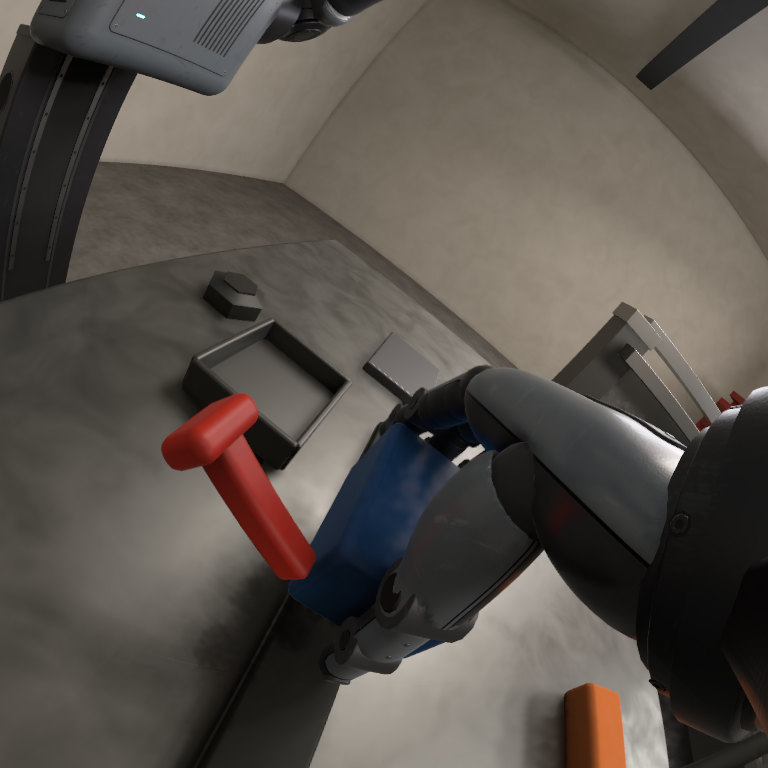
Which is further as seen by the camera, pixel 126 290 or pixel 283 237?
pixel 283 237

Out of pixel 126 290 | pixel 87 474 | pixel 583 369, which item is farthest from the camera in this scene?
pixel 583 369

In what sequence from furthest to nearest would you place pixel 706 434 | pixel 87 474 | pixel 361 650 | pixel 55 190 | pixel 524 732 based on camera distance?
1. pixel 55 190
2. pixel 524 732
3. pixel 87 474
4. pixel 361 650
5. pixel 706 434

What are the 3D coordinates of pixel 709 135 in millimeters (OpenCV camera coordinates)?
(3962, -3025, 2757)

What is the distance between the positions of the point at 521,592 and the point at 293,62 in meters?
4.586

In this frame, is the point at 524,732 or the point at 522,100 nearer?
the point at 524,732

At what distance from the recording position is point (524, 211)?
14.535 ft

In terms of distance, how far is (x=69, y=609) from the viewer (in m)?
0.093

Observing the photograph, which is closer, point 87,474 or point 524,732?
point 87,474

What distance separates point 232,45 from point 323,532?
0.561m

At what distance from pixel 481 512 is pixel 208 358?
196mm

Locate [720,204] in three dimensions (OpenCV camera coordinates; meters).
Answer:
(4.804, -2.563, 3.555)

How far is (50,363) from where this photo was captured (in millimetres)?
158

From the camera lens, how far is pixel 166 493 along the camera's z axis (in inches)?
6.39

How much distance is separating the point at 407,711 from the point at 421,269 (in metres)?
5.218

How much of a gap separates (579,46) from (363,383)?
5.919m

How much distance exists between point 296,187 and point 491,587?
5.812 meters

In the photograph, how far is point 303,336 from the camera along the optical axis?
360 mm

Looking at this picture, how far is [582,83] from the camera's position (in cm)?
350.9

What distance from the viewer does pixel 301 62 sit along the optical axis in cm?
305.9

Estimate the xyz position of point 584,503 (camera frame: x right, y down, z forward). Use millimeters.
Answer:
(35, 21, 59)

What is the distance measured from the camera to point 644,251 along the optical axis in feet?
13.724

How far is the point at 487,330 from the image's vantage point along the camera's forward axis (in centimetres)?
515.3
